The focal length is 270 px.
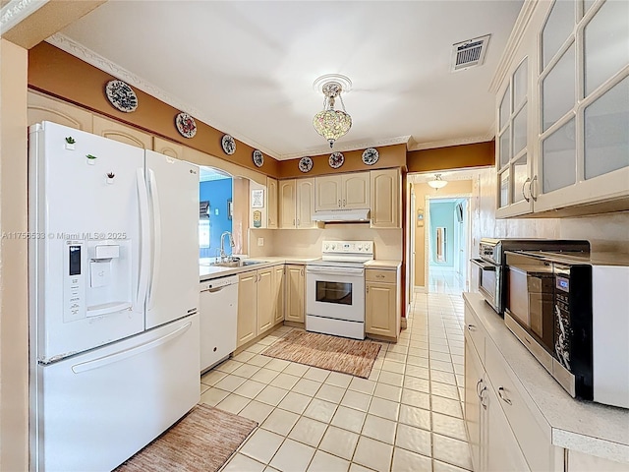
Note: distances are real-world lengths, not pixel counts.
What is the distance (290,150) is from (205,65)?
2.04 metres

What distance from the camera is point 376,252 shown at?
3.88 meters

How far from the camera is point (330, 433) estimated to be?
176 cm

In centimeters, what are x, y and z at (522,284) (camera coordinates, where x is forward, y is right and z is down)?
(104, 80, 19)

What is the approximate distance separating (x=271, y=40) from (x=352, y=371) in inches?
106

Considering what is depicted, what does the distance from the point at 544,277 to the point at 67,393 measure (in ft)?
6.54

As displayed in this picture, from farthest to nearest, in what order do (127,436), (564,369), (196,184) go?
(196,184) → (127,436) → (564,369)

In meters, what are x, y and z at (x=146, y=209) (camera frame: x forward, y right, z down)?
(1.55, -0.96, -0.15)

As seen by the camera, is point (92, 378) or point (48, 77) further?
point (48, 77)

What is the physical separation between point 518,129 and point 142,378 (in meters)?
2.47

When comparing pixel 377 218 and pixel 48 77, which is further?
pixel 377 218

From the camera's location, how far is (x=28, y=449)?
122 cm

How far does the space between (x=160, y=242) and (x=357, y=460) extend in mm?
1714

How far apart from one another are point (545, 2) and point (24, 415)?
2.81m

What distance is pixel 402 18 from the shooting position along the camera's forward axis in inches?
58.4

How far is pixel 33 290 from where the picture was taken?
3.95 ft

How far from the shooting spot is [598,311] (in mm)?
627

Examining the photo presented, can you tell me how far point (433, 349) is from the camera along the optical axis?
3.04 m

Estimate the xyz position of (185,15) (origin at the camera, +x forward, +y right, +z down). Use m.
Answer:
(1.48, -0.71, -1.21)

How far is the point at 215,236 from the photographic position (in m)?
5.02

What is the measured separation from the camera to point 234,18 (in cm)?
149

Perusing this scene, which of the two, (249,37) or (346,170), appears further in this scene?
(346,170)

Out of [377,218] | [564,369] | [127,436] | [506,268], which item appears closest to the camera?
[564,369]
